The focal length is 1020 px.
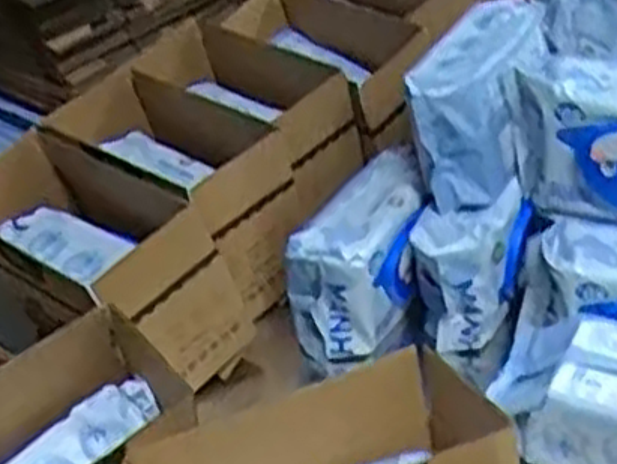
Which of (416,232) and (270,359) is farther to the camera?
(270,359)

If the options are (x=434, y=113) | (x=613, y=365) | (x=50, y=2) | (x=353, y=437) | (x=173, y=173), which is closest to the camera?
(x=353, y=437)

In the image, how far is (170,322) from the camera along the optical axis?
2.517 ft

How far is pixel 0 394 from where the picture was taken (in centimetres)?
61.8

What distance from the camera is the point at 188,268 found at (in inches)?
29.67

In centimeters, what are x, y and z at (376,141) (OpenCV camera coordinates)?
(6.2, -8.2, 93.2)

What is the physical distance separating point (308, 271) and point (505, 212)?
0.174 m

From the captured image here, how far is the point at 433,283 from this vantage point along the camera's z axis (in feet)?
2.713

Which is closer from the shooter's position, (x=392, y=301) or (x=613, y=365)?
(x=613, y=365)

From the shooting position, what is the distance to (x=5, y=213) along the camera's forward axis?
839 mm

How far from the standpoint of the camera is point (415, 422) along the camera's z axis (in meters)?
0.628

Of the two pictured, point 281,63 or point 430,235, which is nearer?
point 430,235

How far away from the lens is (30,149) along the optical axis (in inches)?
32.26

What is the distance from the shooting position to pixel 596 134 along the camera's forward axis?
0.762 meters

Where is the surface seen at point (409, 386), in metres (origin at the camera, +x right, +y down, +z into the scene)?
(0.062, 0.095, 0.618)

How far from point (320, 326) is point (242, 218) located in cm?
10.9

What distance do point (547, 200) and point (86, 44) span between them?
57.9 centimetres

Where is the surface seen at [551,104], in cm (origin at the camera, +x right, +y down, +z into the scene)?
(18.3, -9.6, 76.7)

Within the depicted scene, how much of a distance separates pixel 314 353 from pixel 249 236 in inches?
4.38

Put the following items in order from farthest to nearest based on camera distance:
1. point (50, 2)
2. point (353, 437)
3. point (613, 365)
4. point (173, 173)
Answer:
point (50, 2) → point (173, 173) → point (613, 365) → point (353, 437)

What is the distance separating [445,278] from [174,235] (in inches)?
8.60

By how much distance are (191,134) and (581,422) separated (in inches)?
19.76

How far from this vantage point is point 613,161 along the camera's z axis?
76.2 centimetres
